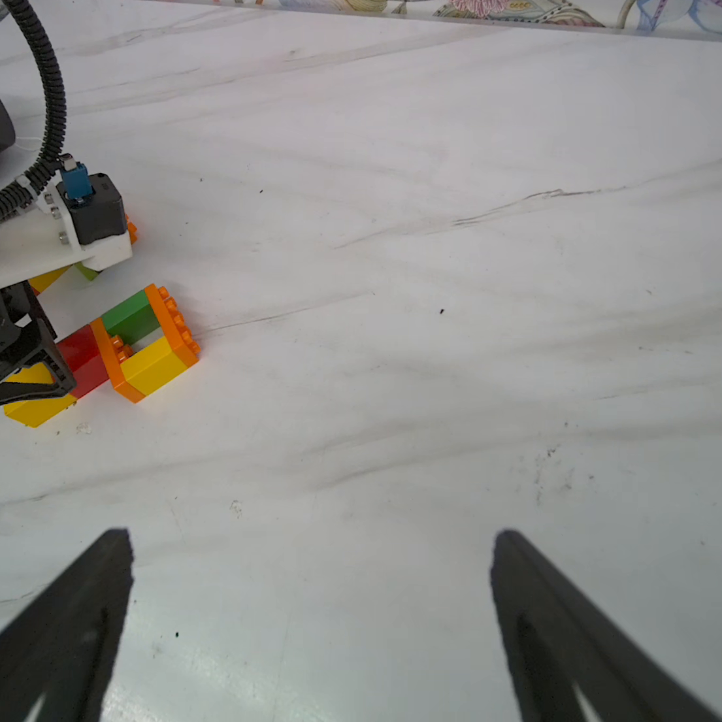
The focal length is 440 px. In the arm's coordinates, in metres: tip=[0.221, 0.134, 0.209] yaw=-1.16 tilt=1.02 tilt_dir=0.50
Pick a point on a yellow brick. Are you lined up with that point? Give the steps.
Yellow brick: at (151, 366)
Spot straight below the gripper: (361, 587)
Offset right in the image ≈ -0.145 m
Offset up in the image ≈ 0.131 m
Image right, in the arm's axes = (cos(yaw), sin(yaw)) = (cos(-1.16), sin(-1.16)) = (0.399, -0.917)
Image up, in the arm's axes = (-sin(yaw), cos(yaw)) = (0.917, 0.399)
Move = offset right * image right + offset up * image up = -0.145 * (0.399, -0.917) + 0.131 * (0.917, 0.399) = (0.062, 0.185) m
Goal = tip + move = (0.221, 0.134) + (0.062, 0.185) = (0.283, 0.319) m
Length of the move = sqrt(0.062^2 + 0.185^2) = 0.195 m
Lined up (within 0.02 m)? 0.195 >= 0.02, so no
